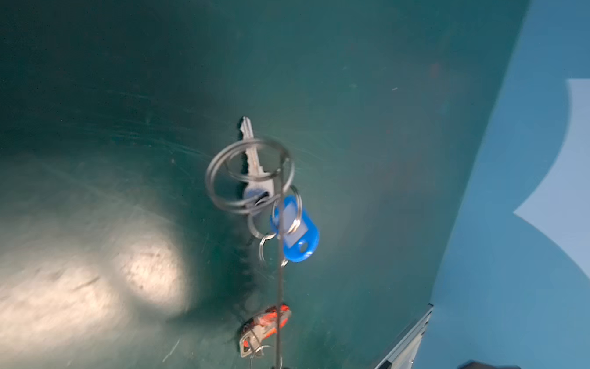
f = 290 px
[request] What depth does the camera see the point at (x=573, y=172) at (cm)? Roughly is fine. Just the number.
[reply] 50
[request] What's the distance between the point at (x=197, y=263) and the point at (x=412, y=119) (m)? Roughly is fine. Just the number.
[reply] 0.25
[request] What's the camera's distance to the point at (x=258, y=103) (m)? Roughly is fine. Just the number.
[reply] 0.16
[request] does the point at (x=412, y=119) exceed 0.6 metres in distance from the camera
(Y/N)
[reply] N.
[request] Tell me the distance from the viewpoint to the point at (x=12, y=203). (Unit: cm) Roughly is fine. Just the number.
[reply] 9
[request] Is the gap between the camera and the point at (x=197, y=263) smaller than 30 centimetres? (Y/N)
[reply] Y.
